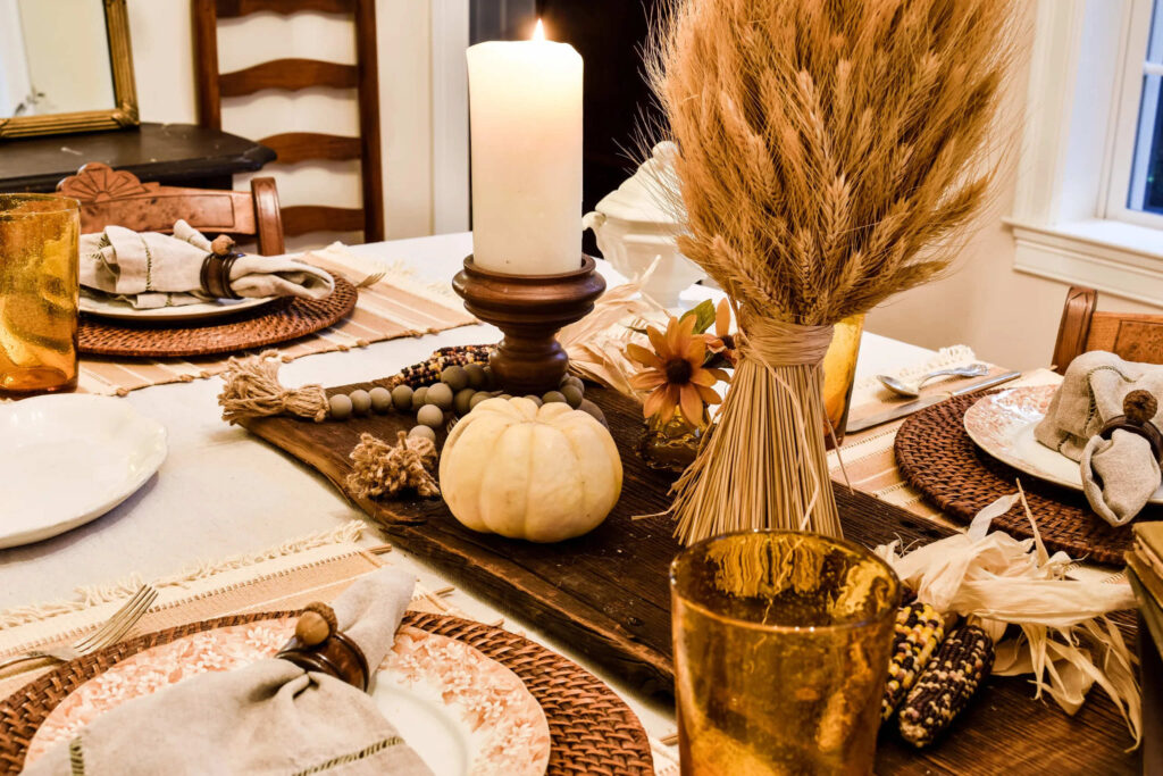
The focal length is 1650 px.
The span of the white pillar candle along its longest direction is 0.19 m.
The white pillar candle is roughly 0.08 m across.
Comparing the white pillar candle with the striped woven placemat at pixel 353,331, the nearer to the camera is the white pillar candle.
